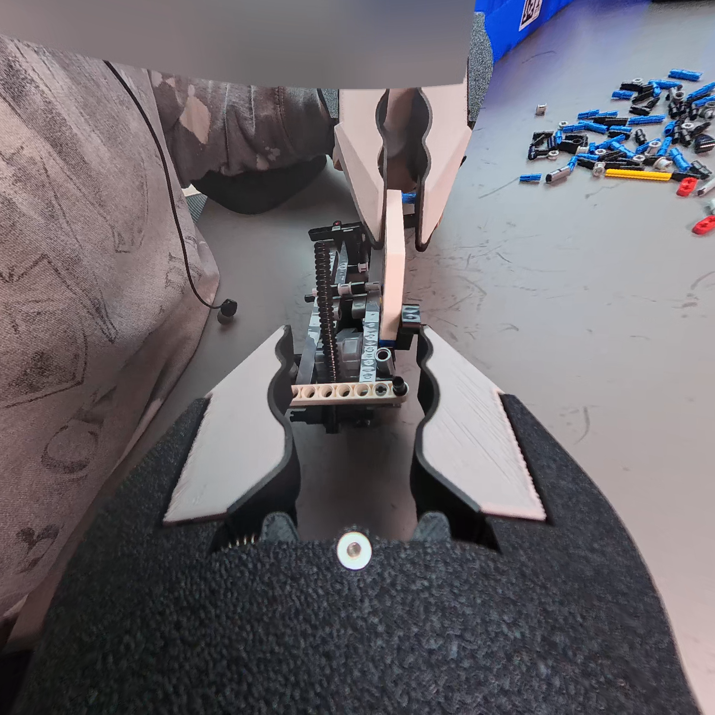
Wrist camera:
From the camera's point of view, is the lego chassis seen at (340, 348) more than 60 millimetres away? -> yes
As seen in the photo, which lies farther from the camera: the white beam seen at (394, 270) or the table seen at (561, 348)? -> table
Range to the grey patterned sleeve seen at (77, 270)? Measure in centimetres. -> 16.6
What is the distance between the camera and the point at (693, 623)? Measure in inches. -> 4.6
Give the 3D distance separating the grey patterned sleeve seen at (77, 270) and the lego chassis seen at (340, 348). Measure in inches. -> 6.1
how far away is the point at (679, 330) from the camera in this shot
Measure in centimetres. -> 17.0
